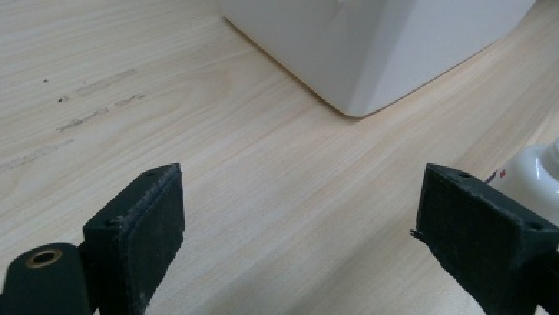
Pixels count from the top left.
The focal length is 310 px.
1. The spot at pixel [102, 262] — depth, in centimetres?
6.4 cm
2. The spot at pixel [55, 166] — depth, in centimetres?
15.6 cm
3. The spot at pixel [158, 192] — depth, in centimetres?
8.0 cm
4. The spot at pixel [499, 116] — depth, in centimetres?
21.5 cm
5. The spot at pixel [277, 259] — depth, in centimetres?
13.9 cm
6. The spot at pixel [105, 309] — depth, in centimetres?
6.6 cm
